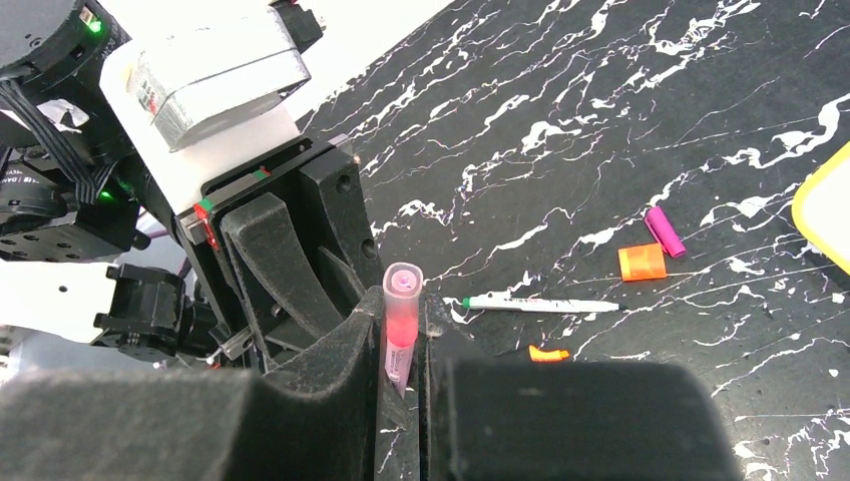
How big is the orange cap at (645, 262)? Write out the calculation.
Real size ≈ 3.0 cm
Edges: (621, 265), (663, 260)
Apparent size = sqrt((663 - 621)^2 + (265 - 260)^2) = 42 px
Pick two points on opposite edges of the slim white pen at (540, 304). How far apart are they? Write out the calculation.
Real size ≈ 13.3 cm
Edges: (463, 301), (625, 309)
Apparent size = sqrt((625 - 463)^2 + (309 - 301)^2) = 162 px
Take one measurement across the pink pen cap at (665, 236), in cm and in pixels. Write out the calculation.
Real size ≈ 4.3 cm
Edges: (649, 209), (678, 256)
Apparent size = sqrt((678 - 649)^2 + (256 - 209)^2) = 55 px
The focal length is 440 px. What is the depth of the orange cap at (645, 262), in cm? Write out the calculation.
Depth = focal length * real size / apparent size = 440 * 3.0 / 42 = 31.4 cm
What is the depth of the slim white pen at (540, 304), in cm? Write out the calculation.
Depth = focal length * real size / apparent size = 440 * 13.3 / 162 = 36.1 cm
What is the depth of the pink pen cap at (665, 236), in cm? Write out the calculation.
Depth = focal length * real size / apparent size = 440 * 4.3 / 55 = 34.4 cm
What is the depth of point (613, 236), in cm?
36.0
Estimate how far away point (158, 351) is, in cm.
42.9
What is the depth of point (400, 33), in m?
0.585
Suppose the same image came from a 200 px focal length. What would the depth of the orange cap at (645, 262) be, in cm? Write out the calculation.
Depth = focal length * real size / apparent size = 200 * 3.0 / 42 = 14.3 cm
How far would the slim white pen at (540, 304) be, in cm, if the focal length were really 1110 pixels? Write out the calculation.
Depth = focal length * real size / apparent size = 1110 * 13.3 / 162 = 91.1 cm
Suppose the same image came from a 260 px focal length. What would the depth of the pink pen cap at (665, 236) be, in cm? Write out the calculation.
Depth = focal length * real size / apparent size = 260 * 4.3 / 55 = 20.3 cm
